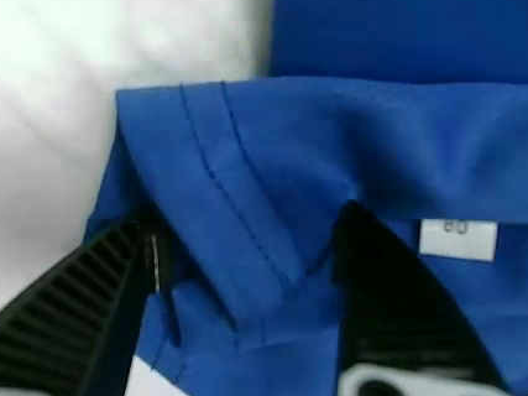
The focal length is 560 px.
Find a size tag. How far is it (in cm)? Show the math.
Pixel: (456, 233)
Edges: (419, 234), (495, 242)
Span in pixels = sqrt((495 - 419)^2 + (242 - 234)^2) = 76 px
Physical span ≈ 1.8 cm
Depth = focal length * physical span / span in pixels = 560 * 1.8 / 76 = 13.3 cm
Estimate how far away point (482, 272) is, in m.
0.128
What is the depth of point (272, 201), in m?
0.124
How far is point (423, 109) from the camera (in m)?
0.110
